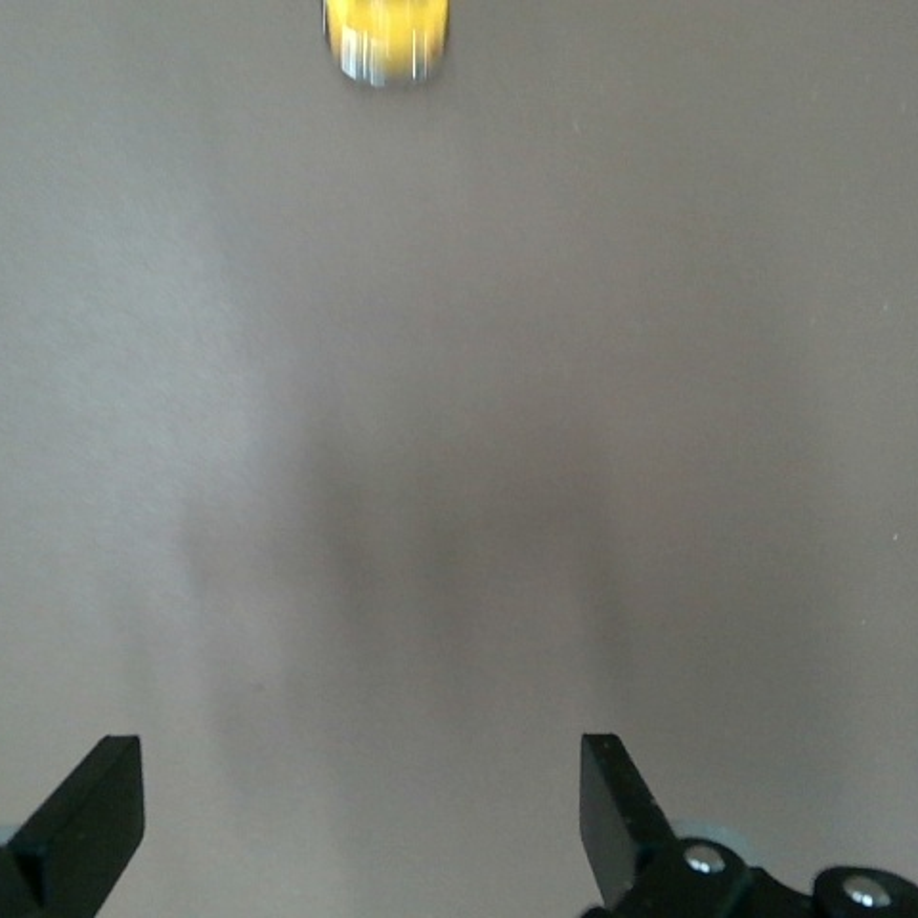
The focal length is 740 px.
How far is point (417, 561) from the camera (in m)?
0.289
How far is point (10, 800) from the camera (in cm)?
27.1
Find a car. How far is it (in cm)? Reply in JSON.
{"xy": [387, 39], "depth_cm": 25.2}
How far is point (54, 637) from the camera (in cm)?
27.1
